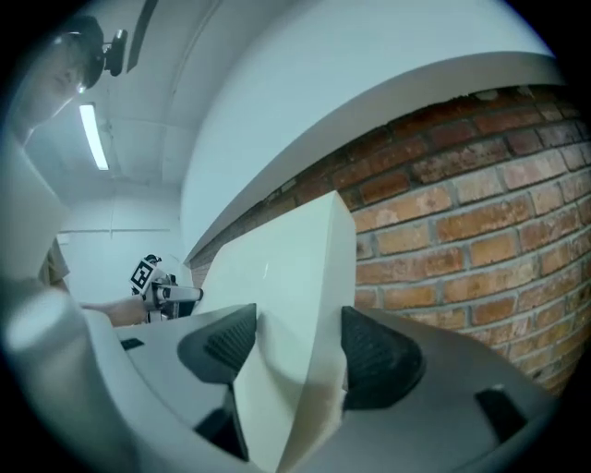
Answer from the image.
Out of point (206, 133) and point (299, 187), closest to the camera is point (299, 187).
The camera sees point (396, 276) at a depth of 24.9 centimetres.
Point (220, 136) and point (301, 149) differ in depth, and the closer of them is point (301, 149).
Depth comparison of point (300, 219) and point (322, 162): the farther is point (322, 162).
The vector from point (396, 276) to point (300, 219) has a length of 25.9 centimetres.
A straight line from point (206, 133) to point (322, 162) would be 125.6 centimetres long.
